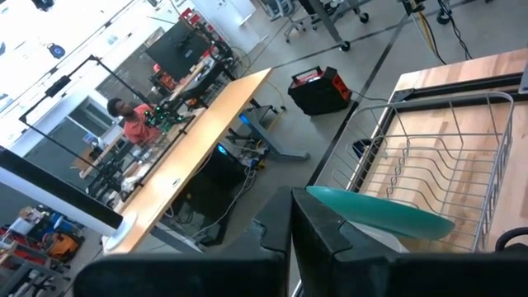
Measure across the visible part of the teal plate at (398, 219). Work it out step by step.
True span ~ 4.4 cm
Edge pixels: (374, 227), (382, 199)
Apparent span = sqrt((382 - 374)**2 + (227 - 199)**2) = 29 px
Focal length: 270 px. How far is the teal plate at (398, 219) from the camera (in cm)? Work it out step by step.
Depth = focal length * true span / apparent span = 270 * 4.4 / 29 = 41.0 cm
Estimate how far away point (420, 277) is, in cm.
3.5
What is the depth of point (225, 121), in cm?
197.3
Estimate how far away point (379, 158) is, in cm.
71.8
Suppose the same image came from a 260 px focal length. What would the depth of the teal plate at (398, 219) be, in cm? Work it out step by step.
Depth = focal length * true span / apparent span = 260 * 4.4 / 29 = 39.4 cm
